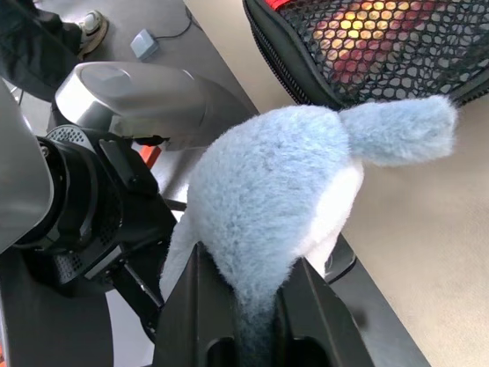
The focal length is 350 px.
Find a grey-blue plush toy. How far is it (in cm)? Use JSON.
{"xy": [274, 187], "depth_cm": 7.2}
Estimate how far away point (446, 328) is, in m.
0.17
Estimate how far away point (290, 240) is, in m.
0.07
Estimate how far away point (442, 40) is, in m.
0.15
